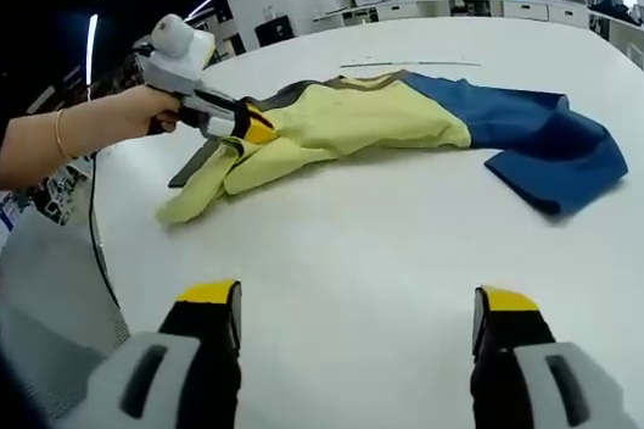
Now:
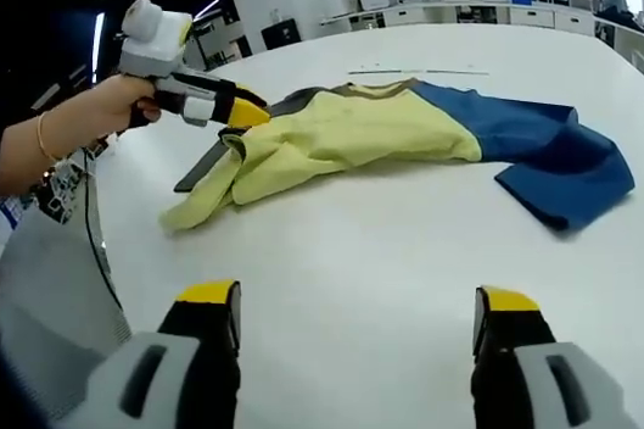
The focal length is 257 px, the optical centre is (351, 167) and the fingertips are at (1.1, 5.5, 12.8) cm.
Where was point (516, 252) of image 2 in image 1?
[508, 238]
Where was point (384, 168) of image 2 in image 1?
[373, 156]
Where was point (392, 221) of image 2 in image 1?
[382, 207]
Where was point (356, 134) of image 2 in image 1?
[346, 125]
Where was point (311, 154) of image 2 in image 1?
[302, 143]
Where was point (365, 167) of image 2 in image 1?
[355, 155]
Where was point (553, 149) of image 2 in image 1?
[544, 135]
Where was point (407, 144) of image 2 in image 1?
[396, 132]
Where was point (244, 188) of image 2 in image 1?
[235, 178]
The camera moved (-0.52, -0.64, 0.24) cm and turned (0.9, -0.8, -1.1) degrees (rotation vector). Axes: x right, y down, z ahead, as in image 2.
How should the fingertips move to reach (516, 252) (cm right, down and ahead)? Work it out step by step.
Match in image 1: (508, 238)
Lens distortion: too large to triangulate
Depth by eye ≈ 14.2 cm
Right of the camera ≈ 11.2 cm
Down from the camera ≈ 5.8 cm
From the fingertips = (right, down, depth) - fingertips = (11.2, 5.8, 14.2) - (1.1, 5.5, 12.8) = (10.1, 0.3, 1.4) cm
Between the fingers? no
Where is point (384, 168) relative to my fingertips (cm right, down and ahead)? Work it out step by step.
Match in image 1: (373, 156)
Lens distortion: small
Corrected for the turn = (373, 156) rotated by (-0.9, 0.8, 1.1) degrees = (377, 160)
Shift in y = 160 - 168 = -8 px, too small to triangulate
Depth by eye ≈ 25.0 cm
Right of the camera = (x - centre x) · depth / focal length = (384 - 351) · 25.0 / 257 = 3.2 cm
Down from the camera = (y - centre y) · depth / focal length = (168 - 167) · 25.0 / 257 = 0.1 cm
From the fingertips = (right, down, depth) - fingertips = (3.2, 0.1, 25.0) - (1.1, 5.5, 12.8) = (2.1, -5.4, 12.2) cm
Between the fingers? no
